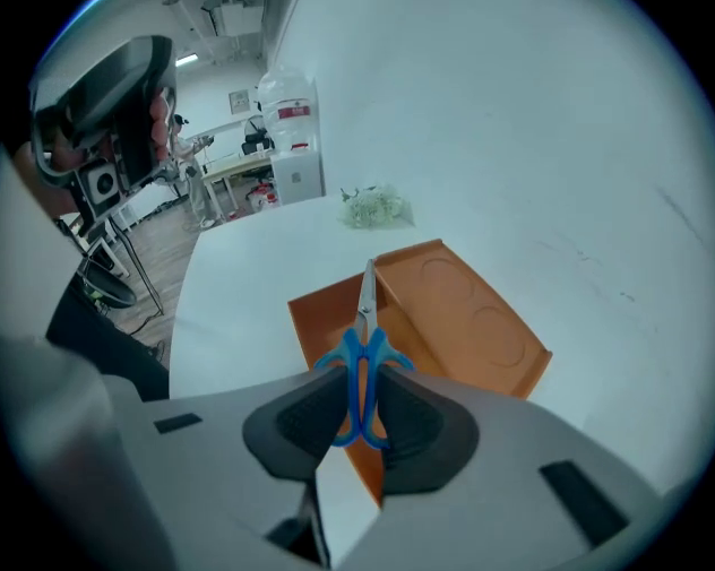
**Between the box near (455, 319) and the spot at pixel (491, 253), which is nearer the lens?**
box near (455, 319)

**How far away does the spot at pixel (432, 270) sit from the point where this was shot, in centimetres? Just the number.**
23.0

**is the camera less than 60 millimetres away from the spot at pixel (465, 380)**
no

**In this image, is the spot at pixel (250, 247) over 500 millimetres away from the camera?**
no

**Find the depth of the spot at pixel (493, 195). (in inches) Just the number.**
9.0

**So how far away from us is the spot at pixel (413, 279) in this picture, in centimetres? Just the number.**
22.1

